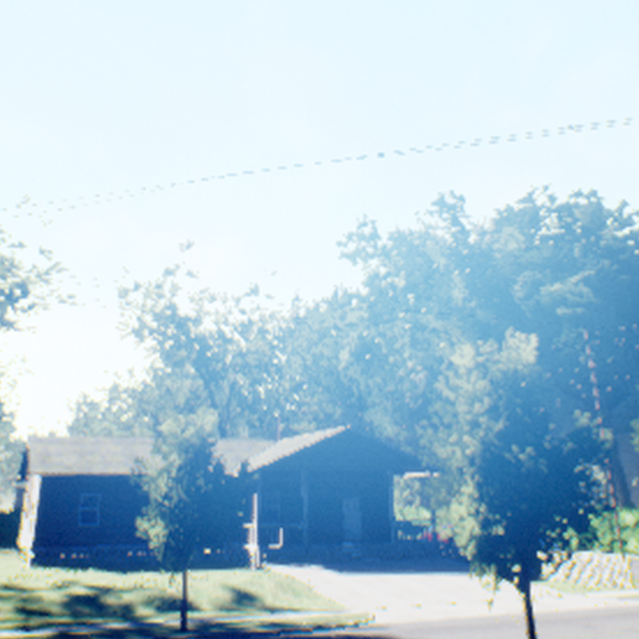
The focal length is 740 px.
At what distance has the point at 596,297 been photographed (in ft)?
258

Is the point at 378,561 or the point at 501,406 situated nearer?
the point at 501,406

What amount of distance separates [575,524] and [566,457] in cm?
172

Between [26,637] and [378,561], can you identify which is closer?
[26,637]

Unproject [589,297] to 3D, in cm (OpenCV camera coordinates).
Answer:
(2854, -318, 8071)

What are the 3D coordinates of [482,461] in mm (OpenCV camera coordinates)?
(3397, 2757, 16602)

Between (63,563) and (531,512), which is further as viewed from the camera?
(63,563)

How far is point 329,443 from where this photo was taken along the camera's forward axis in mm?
41445

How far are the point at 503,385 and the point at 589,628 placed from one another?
11.8 m

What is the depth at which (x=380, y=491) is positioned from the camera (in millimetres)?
47616

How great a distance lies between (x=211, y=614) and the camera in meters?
28.3

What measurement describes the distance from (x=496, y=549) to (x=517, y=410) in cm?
282

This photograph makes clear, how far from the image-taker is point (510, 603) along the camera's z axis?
3059cm

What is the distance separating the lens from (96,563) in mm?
42802

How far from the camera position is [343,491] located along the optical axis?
153 feet

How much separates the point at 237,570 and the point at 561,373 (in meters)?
53.9

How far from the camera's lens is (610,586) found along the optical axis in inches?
1406

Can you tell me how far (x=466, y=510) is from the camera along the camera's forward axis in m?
16.4

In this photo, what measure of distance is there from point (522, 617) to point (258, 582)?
1051cm

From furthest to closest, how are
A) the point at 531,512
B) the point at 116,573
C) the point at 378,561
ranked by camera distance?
the point at 378,561, the point at 116,573, the point at 531,512

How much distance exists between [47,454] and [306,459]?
1397 centimetres

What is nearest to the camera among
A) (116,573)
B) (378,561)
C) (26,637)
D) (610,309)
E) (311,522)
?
(26,637)

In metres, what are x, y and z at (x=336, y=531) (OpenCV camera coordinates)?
(0.90, 11.48, 45.99)
